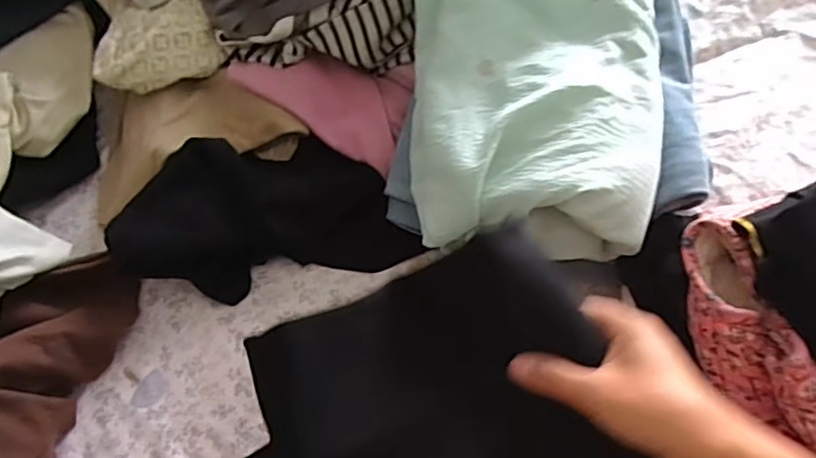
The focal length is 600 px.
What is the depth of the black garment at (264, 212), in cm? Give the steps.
Opposite edges: (106, 248), (383, 183)
Real size ≈ 27.2 cm
Apparent size = √((383 - 106)² + (248 - 183)²) = 285 px
Depth = focal length · real size / apparent size = 600 · 27.2 / 285 = 57.3 cm
